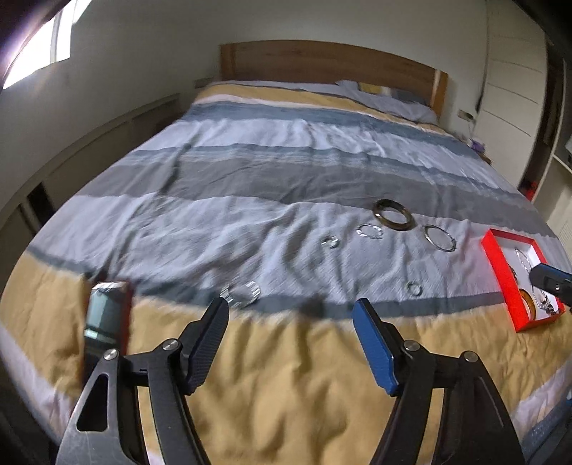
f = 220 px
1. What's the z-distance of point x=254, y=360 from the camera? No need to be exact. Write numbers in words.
Eighteen centimetres.
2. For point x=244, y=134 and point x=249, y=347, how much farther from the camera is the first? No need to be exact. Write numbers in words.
Forty-three centimetres.
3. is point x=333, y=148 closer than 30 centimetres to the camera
No.
